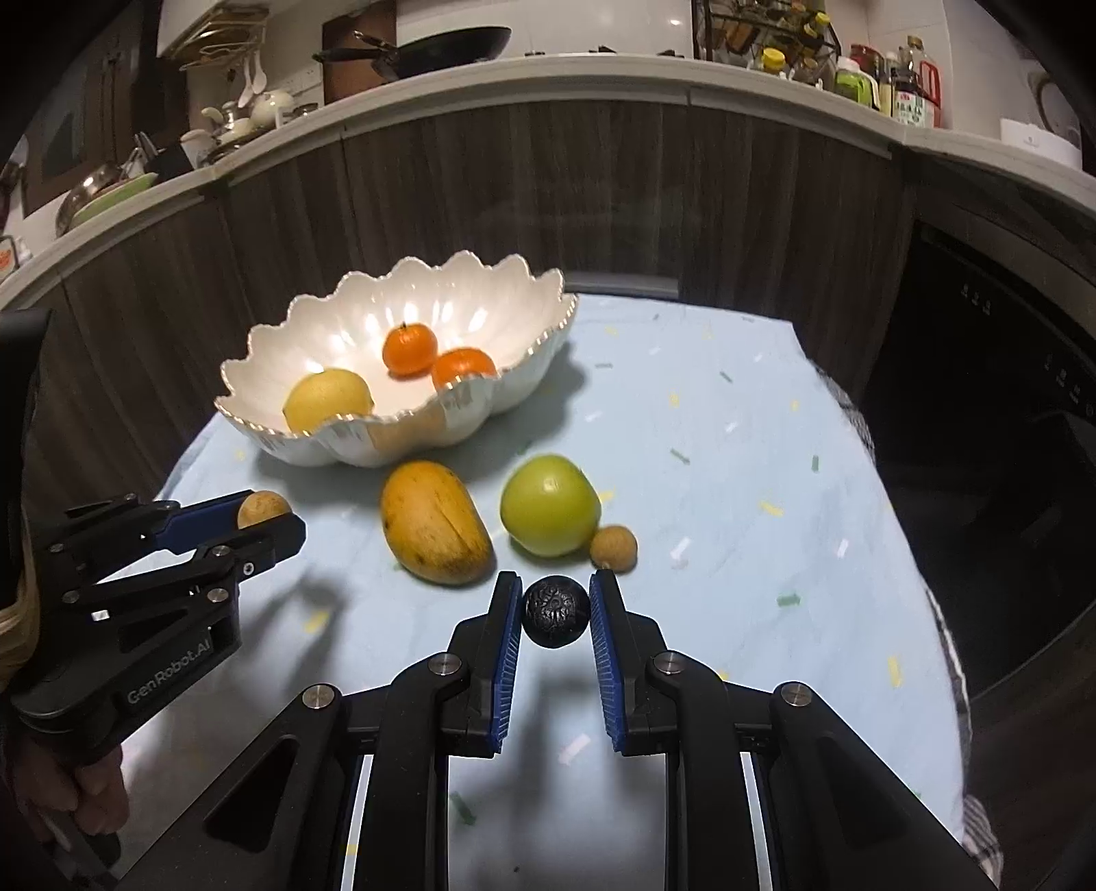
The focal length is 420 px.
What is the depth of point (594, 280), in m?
0.665
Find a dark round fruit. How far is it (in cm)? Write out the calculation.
Location: (557, 604)
Edge pixels: (556, 575), (556, 648)
Apparent size = 648 − 575 = 73 px
Real size ≈ 2.1 cm
Distance from the camera = focal length × real size / apparent size = 420 × 2.1 / 73 = 12.1 cm
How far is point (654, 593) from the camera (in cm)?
18.9
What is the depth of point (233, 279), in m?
0.695
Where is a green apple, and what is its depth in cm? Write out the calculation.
Location: (549, 508)
Edge pixels: (515, 472), (586, 543)
Apparent size = √((586 − 515)² + (543 − 472)²) = 100 px
Real size ≈ 4.7 cm
Distance from the camera = focal length × real size / apparent size = 420 × 4.7 / 100 = 19.7 cm
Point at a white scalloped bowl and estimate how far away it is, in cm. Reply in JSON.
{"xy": [500, 310], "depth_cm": 36.6}
